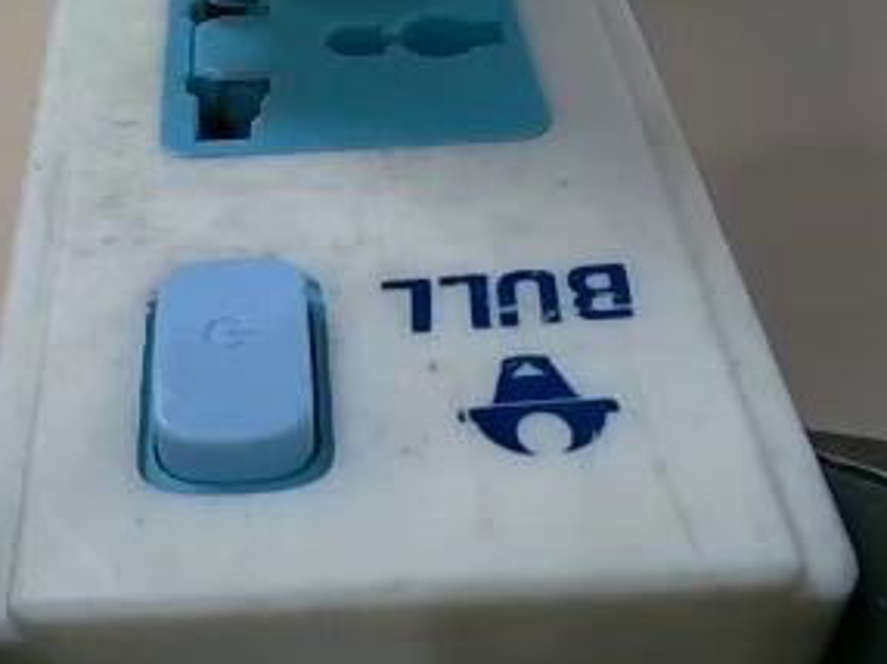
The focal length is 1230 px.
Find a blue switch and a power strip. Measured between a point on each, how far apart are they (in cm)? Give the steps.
Blue switch: pixel (227, 414), depth ≈ 7.7 cm
Power strip: pixel (395, 482), depth ≈ 7.7 cm
Offset across the image ≈ 1.1 cm
Depth offset = 7.7 - 7.7 = 0.0 cm
Total distance = sqrt(offset across the image^2 + depth offset^2) = sqrt(1.1^2 + 0.0^2) = 1.1 cm
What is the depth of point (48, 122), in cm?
10.5
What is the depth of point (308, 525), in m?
0.07
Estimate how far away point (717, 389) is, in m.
0.08
